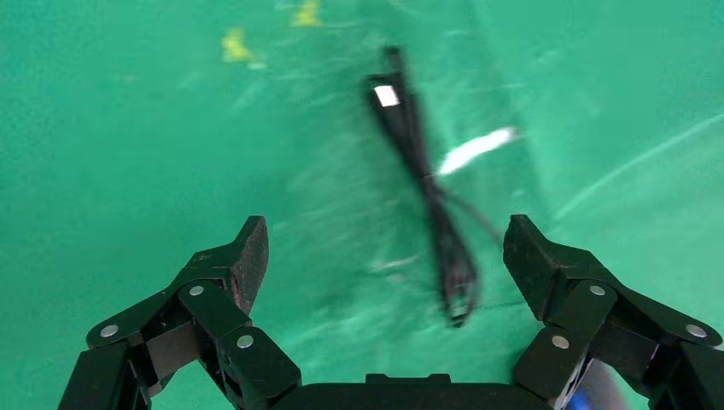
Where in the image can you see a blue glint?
[578, 401]

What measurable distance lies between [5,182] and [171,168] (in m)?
0.081

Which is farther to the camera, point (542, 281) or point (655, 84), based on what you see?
point (655, 84)

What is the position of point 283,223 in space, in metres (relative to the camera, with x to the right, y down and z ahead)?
(-0.046, 0.008, 0.210)

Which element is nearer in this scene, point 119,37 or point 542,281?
point 542,281

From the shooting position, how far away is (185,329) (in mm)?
96

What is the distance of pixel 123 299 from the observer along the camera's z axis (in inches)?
7.82

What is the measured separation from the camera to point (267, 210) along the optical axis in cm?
21.0

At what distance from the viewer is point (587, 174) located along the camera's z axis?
0.221 meters

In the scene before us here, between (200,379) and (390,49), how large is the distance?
213 mm

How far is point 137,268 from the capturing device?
0.202m

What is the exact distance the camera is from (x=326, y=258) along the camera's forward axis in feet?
0.695

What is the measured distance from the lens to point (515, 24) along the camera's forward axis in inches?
8.62

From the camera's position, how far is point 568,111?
221mm

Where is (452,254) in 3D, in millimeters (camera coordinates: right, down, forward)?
(51, 27, 216)

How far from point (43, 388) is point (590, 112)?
340 millimetres

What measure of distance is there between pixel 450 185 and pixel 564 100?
87 millimetres
